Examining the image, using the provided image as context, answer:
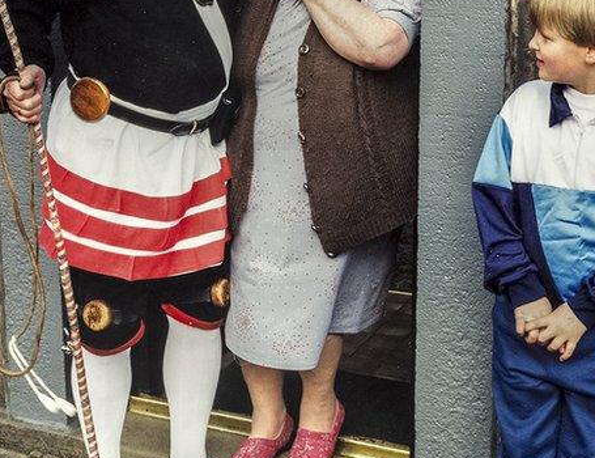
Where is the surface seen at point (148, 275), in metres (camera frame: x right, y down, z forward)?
(-0.38, 0.12, 3.04)

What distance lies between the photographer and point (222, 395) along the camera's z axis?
156 inches

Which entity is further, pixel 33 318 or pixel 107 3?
pixel 33 318

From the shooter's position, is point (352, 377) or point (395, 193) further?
point (352, 377)

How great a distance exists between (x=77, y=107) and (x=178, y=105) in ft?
0.84

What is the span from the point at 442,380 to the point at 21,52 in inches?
52.6

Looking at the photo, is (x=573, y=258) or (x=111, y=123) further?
(x=111, y=123)

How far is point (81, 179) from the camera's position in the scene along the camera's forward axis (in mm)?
3004

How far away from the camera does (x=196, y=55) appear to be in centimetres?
297

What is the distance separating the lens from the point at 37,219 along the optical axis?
3.44m

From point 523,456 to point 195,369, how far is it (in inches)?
38.2

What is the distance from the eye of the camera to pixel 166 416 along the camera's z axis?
3.70m

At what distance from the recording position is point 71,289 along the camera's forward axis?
295 centimetres

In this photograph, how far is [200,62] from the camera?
298 cm

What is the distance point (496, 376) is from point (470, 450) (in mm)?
414

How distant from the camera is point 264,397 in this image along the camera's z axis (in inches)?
137

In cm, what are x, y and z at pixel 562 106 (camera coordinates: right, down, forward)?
(57, -26, 251)

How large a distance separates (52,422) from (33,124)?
1.14 metres

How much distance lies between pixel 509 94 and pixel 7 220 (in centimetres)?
156

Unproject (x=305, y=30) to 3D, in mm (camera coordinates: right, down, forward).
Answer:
(20, -514, 3047)

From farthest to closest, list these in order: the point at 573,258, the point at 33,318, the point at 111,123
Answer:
the point at 33,318 → the point at 111,123 → the point at 573,258

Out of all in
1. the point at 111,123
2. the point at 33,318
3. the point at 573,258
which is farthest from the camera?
the point at 33,318

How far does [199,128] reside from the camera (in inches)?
121
